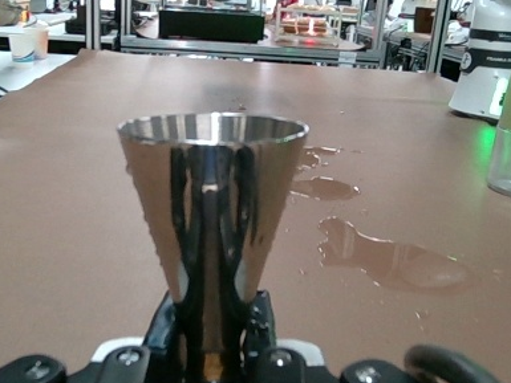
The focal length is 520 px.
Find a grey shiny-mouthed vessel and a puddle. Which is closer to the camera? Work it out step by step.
Grey shiny-mouthed vessel: pixel (213, 174), depth ≈ 10.3 cm
Puddle: pixel (398, 267), depth ≈ 46.9 cm
Compare the depths: 10.3 < 46.9
Closer: grey shiny-mouthed vessel
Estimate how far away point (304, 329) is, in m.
0.372
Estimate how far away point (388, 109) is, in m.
1.154
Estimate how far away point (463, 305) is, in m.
0.416
